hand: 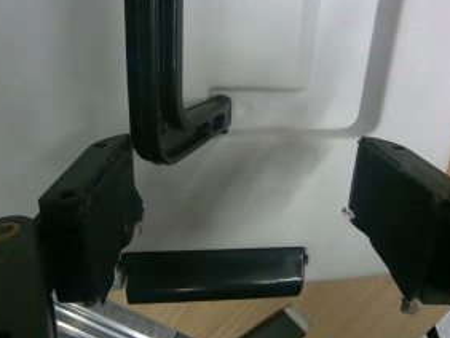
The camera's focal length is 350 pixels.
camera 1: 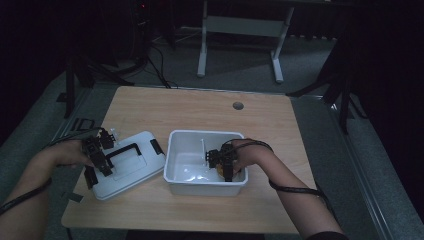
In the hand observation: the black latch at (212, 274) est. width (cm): 2.0
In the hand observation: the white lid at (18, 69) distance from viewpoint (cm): 10.9
